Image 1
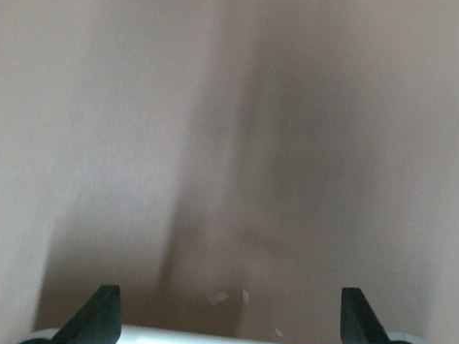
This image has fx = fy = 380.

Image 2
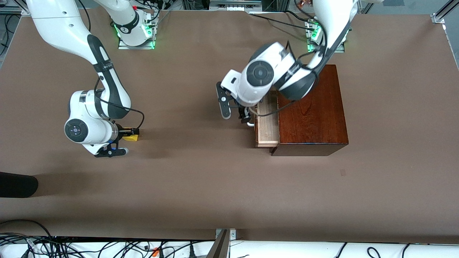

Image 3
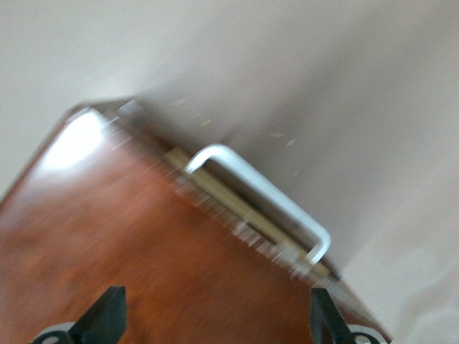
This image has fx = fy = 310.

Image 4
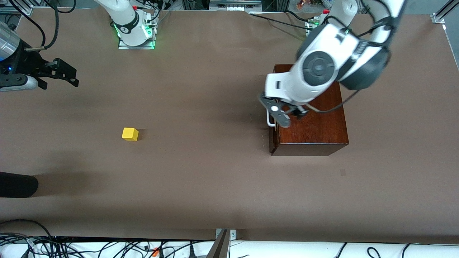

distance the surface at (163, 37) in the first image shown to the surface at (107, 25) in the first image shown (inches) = 1.8
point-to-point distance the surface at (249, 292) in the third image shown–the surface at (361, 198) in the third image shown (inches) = 11.9
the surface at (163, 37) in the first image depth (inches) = 12.7
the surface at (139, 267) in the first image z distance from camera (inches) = 12.9
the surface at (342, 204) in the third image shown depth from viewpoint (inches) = 19.0
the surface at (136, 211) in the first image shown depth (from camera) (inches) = 12.9
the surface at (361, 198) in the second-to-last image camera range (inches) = 19.1
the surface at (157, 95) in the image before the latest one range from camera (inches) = 16.1
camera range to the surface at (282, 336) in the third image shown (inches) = 10.7
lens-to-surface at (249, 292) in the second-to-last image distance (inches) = 10.1
